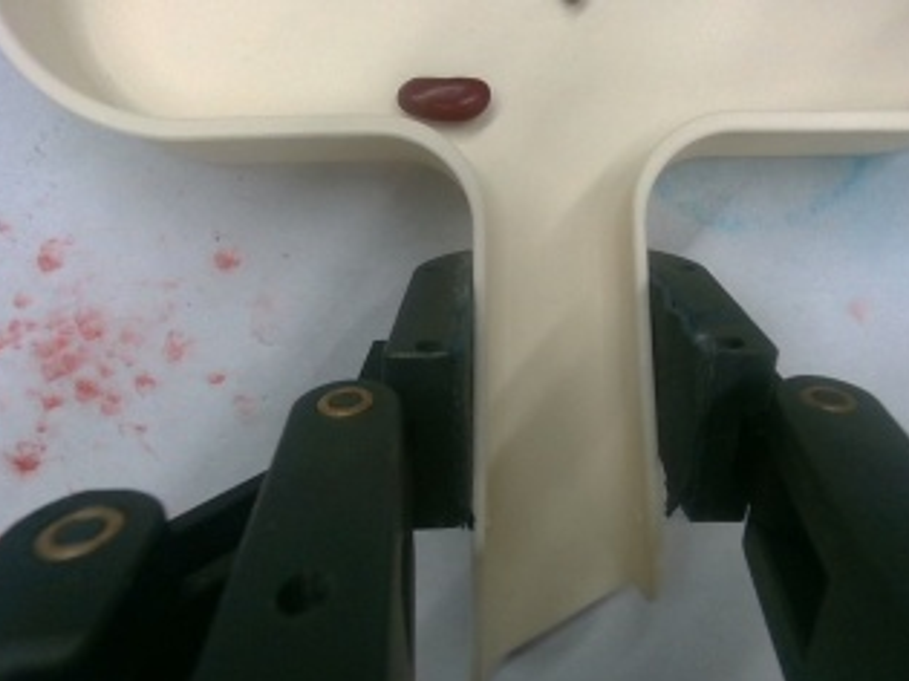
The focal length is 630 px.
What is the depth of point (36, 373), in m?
0.113
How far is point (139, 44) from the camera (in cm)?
10.6
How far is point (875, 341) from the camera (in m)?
0.111
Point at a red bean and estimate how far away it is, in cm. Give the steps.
Pixel: (442, 99)
Edges: (399, 100), (489, 100)
Size in pixels = 489 - 399 = 90 px
Actual size: about 1.5 cm
Depth = focal length * actual size / size in pixels = 630 * 1.5 / 90 = 10.5 cm
